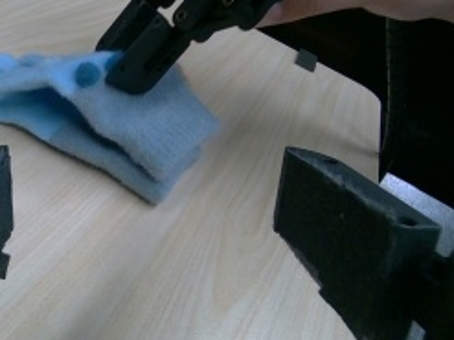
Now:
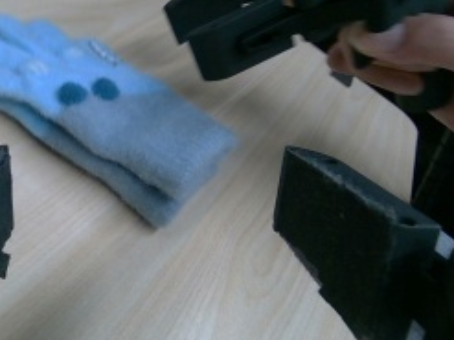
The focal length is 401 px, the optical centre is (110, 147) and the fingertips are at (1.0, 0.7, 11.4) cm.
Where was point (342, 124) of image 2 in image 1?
[310, 103]
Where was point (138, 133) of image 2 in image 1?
[133, 120]
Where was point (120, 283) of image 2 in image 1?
[129, 251]
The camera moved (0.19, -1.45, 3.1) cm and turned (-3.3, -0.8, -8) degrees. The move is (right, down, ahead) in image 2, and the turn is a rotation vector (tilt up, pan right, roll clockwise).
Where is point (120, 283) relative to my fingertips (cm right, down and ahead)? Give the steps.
In image 1: (129, 251)
Lens distortion: small
Without the rotation = (129, 251) rotated by (3.3, 0.8, 8) degrees = (121, 229)
Shift in y = 229 - 283 = -54 px
Pixels from centre = 229 - 147 = 82 px
Depth = (focal length * move down - pixels from centre * move ahead) / shift = (401 * (-1.45) - 82 * 3.1) / (-54) = (-581.45 - 254.2) / (-54) = -835.65 / (-54) = 15.5 cm
Right of the camera = (x - centre x) * depth / focal length = (120 - 110) * 15.5 / 401 = 0.4 cm
Down from the camera = (y - centre y) * depth / focal length = (283 - 147) * 15.5 / 401 = 5.3 cm
From the fingertips = (right, down, depth) - fingertips = (0.4, 5.3, 15.5) - (1.0, 0.7, 11.4) = (-0.6, 4.6, 4.1) cm
Would closing now pinch that exact spot? no
